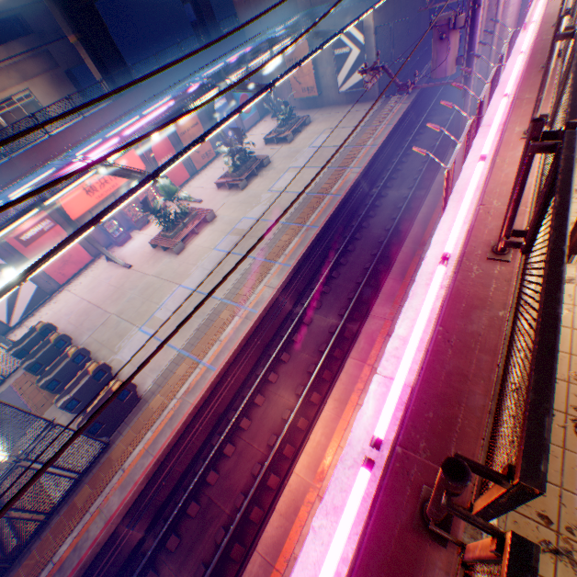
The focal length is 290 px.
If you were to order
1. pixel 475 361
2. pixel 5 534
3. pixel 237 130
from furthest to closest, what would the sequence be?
1. pixel 237 130
2. pixel 5 534
3. pixel 475 361

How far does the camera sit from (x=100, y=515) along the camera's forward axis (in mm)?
9418

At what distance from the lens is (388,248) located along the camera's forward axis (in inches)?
598

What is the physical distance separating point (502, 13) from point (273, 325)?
1609 centimetres

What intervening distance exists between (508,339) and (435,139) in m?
23.1

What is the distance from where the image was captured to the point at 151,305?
15.8m

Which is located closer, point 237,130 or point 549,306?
point 549,306

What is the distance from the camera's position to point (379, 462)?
9.23 ft

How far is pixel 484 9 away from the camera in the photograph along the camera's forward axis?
1185cm

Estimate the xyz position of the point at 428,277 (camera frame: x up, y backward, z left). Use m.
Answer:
(0.15, -4.05, -1.93)

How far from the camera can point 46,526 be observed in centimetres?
968

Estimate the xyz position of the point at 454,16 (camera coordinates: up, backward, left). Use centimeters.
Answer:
(839, -907, -512)

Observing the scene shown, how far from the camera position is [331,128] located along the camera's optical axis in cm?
2441

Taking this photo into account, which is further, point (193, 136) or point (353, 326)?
point (193, 136)

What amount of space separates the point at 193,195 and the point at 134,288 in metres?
9.89

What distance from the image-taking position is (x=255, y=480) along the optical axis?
956 centimetres

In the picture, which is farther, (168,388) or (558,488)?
(168,388)

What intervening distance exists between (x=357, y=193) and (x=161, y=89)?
16.9 meters

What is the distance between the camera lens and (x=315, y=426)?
929 cm

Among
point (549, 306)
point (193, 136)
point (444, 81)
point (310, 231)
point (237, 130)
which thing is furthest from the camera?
point (444, 81)

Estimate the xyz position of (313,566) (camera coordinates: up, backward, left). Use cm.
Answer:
(-233, -247, -21)

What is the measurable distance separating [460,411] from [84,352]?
15657 millimetres

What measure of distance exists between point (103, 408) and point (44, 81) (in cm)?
4541
